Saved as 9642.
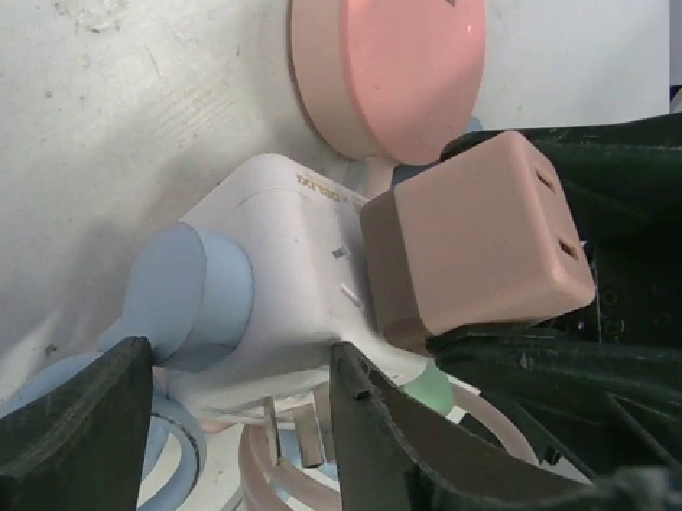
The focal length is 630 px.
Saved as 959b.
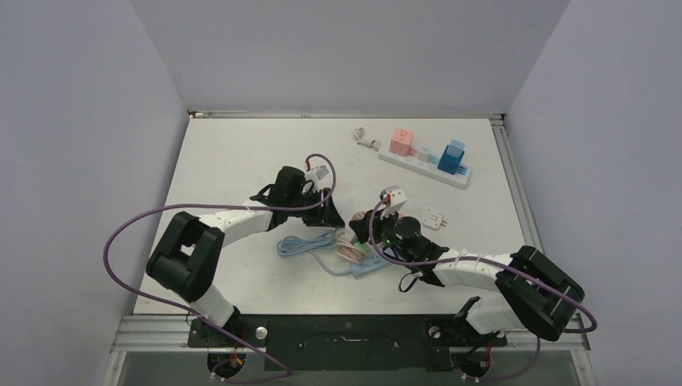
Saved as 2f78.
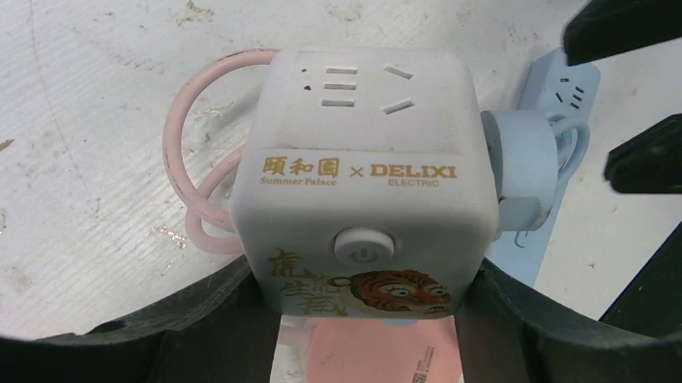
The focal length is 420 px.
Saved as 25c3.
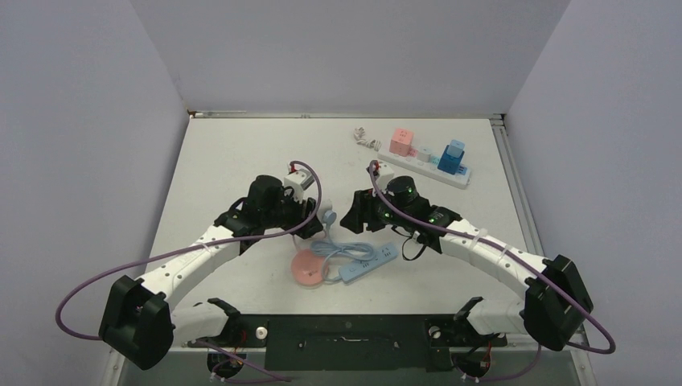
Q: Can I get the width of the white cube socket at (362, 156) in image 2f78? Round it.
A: About 5 cm.
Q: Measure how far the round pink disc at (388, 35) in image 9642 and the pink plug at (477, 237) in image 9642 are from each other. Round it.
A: About 12 cm.
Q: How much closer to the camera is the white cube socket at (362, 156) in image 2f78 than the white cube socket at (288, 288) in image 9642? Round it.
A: 6 cm.
